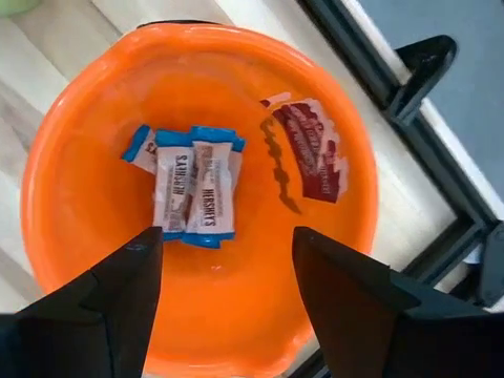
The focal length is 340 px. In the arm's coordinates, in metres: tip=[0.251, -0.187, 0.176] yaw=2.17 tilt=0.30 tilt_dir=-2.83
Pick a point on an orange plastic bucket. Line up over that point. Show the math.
Orange plastic bucket: at (183, 75)
Where the gripper would land: (201, 198)
Offset right in the image ~ -0.015 m
Offset up in the image ~ 0.074 m
Image right, in the arm's axes = (cos(yaw), sin(yaw)) = (cos(2.17), sin(2.17)) = (-0.564, 0.826)
Image up, in the arm's axes = (-sin(yaw), cos(yaw)) = (-0.826, -0.564)
Move = offset right * image right + offset up * image up = -0.015 * (-0.564, 0.826) + 0.074 * (-0.826, -0.564) = (-0.053, -0.054) m
Target = tip + move = (0.251, -0.187) + (-0.053, -0.054) = (0.198, -0.241) m
Length of the move = sqrt((-0.053)**2 + (-0.054)**2) = 0.076 m
Already lined up (within 0.02 m)? 0.076 >= 0.02, so no
